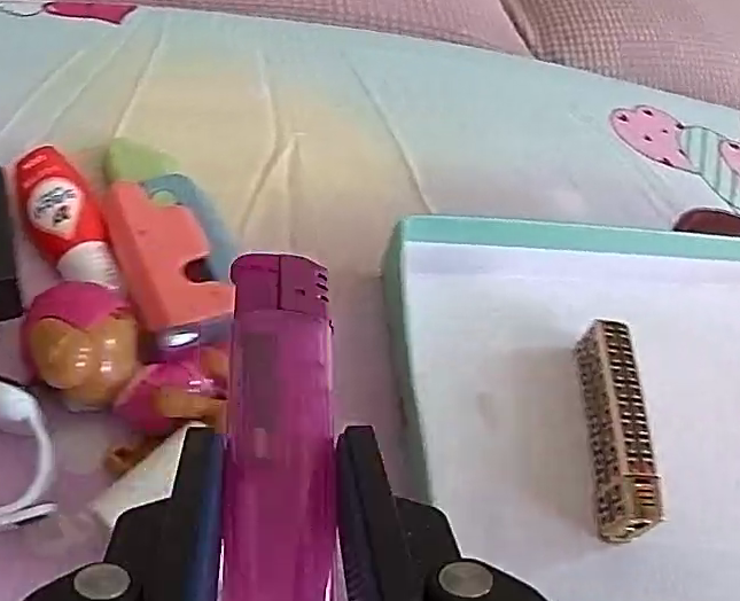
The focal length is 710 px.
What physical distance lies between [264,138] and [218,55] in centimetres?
6.9

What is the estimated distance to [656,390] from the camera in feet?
0.898

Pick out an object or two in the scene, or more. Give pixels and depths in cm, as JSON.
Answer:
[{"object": "gold ridged bar", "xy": [616, 431], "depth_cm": 23.2}, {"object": "purple lighter", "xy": [279, 457], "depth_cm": 12.3}]

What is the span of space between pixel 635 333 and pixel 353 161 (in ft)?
0.477

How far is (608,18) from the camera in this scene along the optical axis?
0.515 metres

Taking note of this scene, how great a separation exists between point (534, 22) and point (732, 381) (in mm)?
350

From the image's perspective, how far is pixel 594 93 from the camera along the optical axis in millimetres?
407

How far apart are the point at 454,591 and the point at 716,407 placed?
24.1 centimetres

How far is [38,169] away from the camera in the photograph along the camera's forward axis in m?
0.245

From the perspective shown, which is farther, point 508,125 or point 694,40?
point 694,40

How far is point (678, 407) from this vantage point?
0.888 feet

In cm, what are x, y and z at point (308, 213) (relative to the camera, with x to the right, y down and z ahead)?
(-2.5, -3.6, 28.9)

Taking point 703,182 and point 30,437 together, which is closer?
point 30,437

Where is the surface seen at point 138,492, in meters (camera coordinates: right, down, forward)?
(-0.063, 0.054, 0.184)

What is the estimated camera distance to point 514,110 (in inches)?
14.59

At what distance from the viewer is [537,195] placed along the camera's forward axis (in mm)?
329

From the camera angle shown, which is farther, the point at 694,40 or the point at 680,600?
the point at 694,40

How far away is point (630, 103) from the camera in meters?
0.410
